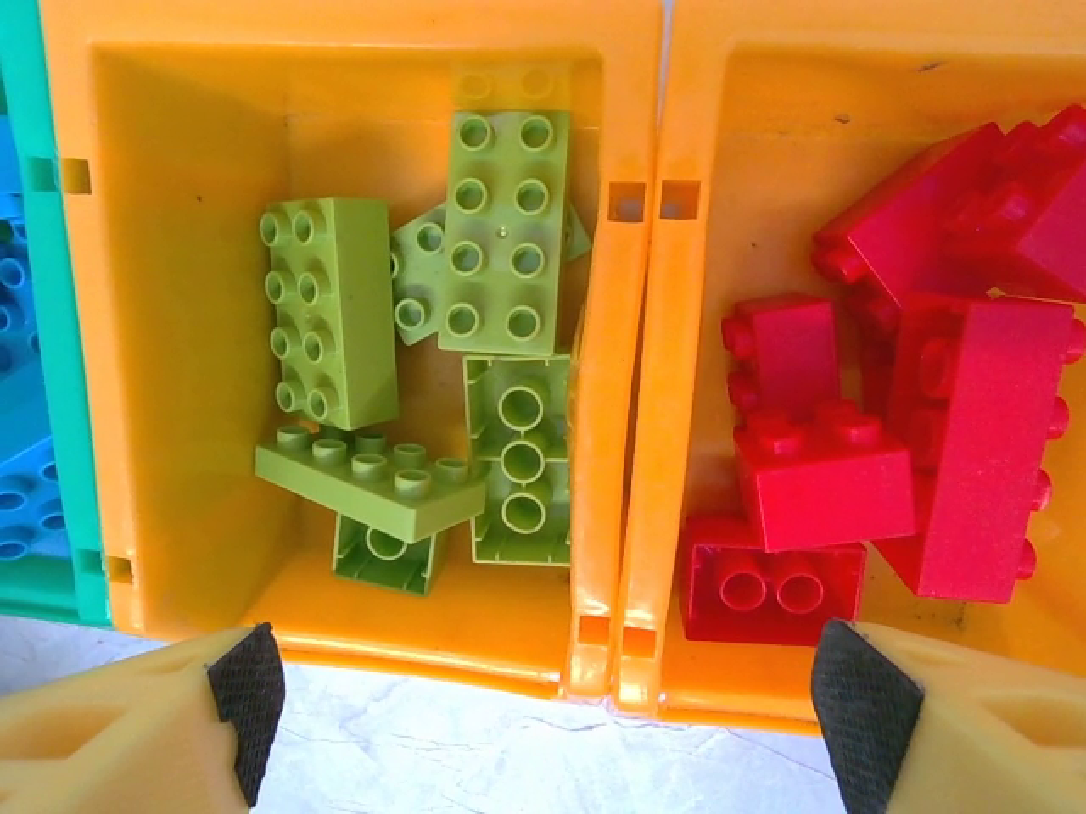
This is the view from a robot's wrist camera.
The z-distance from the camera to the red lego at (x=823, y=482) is 13.9 centimeters.
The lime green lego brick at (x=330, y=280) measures 3.5 centimeters across.
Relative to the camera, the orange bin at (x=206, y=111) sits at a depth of 16.0 centimeters.
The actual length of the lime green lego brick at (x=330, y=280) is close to 6.1 centimeters.
